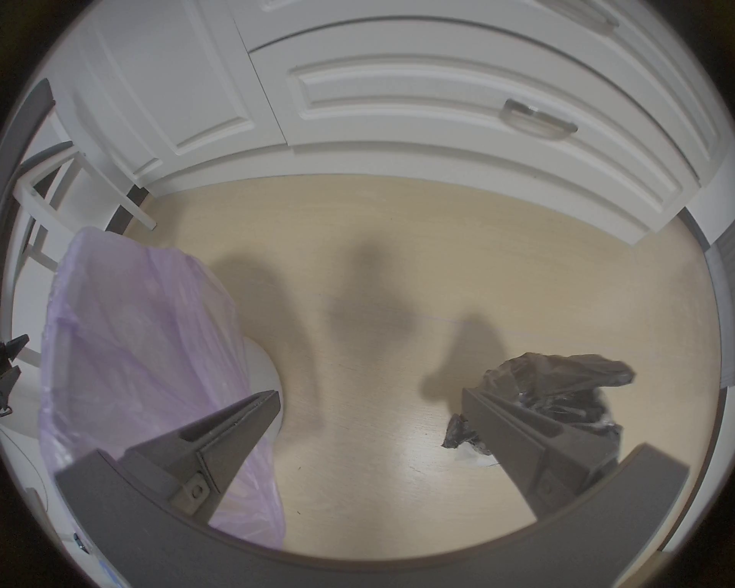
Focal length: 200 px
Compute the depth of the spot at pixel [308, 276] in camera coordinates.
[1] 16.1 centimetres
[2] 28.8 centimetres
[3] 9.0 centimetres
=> 2
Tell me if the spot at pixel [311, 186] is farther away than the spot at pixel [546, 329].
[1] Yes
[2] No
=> 1
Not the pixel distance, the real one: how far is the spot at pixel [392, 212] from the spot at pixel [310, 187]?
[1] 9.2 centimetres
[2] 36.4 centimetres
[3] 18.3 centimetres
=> 3
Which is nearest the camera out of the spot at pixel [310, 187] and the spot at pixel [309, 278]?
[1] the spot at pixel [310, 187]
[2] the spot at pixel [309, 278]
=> 2
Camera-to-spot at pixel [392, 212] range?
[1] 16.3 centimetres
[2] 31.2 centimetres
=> 2
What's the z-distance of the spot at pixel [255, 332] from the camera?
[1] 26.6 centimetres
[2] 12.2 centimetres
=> 1
